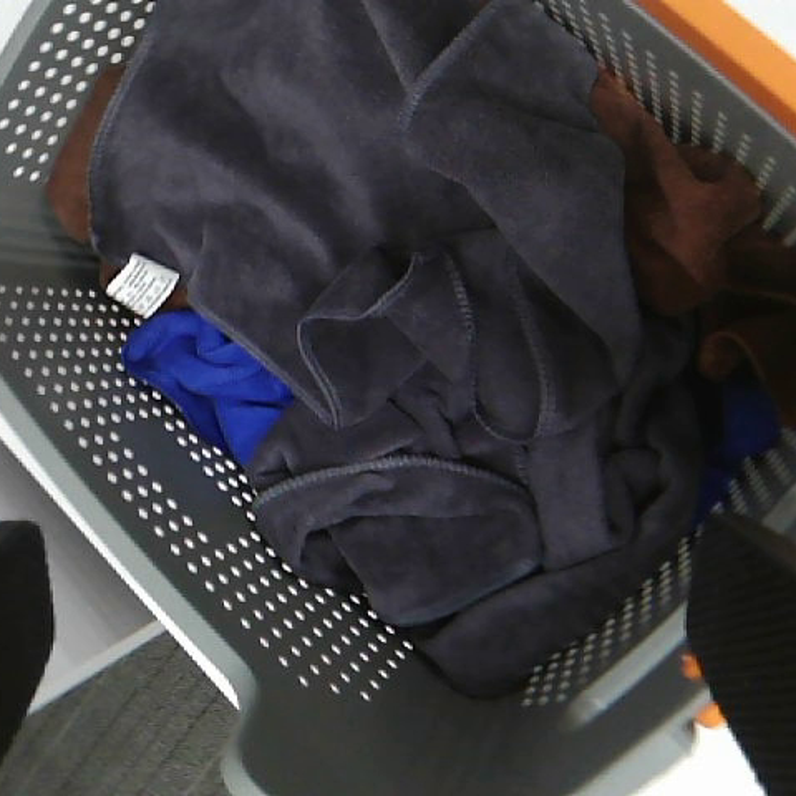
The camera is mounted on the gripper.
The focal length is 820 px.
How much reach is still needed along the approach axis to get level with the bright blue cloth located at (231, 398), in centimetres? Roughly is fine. 28 centimetres
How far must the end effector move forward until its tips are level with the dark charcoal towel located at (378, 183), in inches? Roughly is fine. 12 inches
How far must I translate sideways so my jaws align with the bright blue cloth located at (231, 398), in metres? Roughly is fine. 0.07 metres left
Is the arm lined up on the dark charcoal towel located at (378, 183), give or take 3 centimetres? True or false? True
